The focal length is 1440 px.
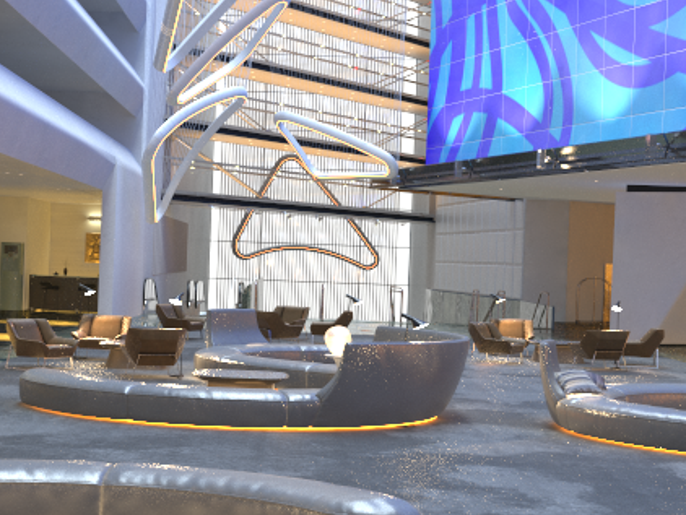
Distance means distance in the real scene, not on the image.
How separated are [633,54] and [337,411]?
2115cm

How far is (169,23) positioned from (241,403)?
16.5 meters

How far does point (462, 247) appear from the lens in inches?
2354

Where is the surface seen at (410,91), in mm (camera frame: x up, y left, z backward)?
(7228, -2907, -63241)

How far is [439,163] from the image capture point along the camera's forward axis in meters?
41.2

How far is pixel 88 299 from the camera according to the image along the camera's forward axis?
42.3 m

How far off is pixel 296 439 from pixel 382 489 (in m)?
3.13

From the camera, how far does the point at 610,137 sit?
3546cm

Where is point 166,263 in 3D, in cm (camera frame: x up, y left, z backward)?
(-24, 637, -5170)

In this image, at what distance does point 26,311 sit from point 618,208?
17499 millimetres

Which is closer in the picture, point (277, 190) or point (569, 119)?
point (569, 119)

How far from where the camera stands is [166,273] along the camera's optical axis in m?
52.1

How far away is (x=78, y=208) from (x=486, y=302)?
16.6 m

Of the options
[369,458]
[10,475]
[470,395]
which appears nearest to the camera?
[10,475]

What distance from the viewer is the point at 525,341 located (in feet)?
92.4

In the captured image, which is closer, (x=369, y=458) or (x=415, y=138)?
(x=369, y=458)

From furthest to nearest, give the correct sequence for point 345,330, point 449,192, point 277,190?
point 277,190 > point 449,192 > point 345,330

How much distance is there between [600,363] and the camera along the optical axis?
2932 centimetres

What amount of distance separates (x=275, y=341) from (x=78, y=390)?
16.2 meters

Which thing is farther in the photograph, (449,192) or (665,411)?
(449,192)

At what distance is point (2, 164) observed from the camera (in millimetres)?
27190

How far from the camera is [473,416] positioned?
1793cm

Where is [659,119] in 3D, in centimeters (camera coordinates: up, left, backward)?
(314, -715, -3341)
